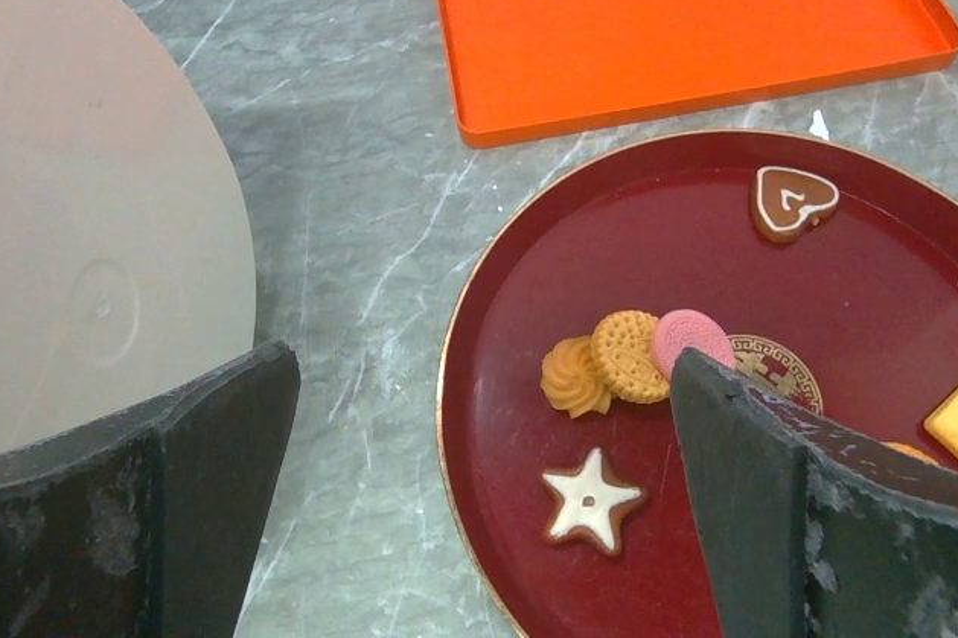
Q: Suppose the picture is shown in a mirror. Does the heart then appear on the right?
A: No
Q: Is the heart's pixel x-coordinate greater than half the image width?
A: Yes
